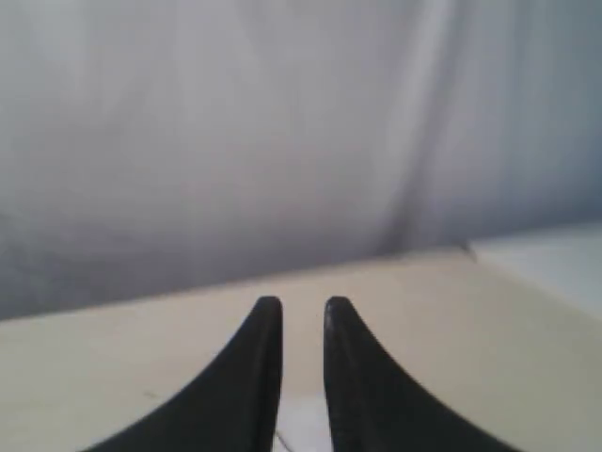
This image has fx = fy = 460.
**Question:** Determine how far the end effector tips are from the tray at [299, 426]. Tell me briefly.
**Answer:** roughly 42.4 cm

